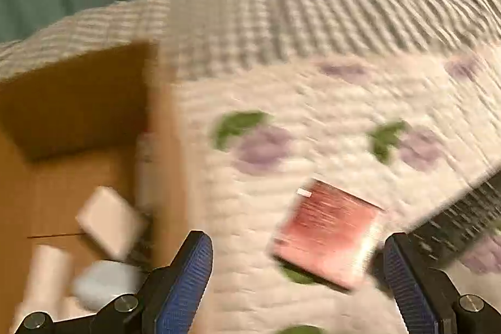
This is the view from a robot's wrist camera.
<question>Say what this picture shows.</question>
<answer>It shows my gripper over a flowered quilt with a reddish square item, a dark object with buttons and an open cardboard box holding pale items.</answer>
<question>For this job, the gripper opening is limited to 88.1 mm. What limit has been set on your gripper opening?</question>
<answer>88.1 mm</answer>
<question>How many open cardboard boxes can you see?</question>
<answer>There is one open cardboard box.</answer>
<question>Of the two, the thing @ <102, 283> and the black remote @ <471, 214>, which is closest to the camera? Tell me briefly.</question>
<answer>Going with the thing @ <102, 283>.</answer>
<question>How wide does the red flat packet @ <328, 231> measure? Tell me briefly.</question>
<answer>0.064 m wide.</answer>
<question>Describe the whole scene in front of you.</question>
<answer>An open cardboard box holding a few pale items sits on the left of a white quilted cover with purple flowers and green leaves. A reddish, flat square item lies on the cover between my gripper fingers, with a long black object with buttons to its right. The view is somewhat blurry.</answer>
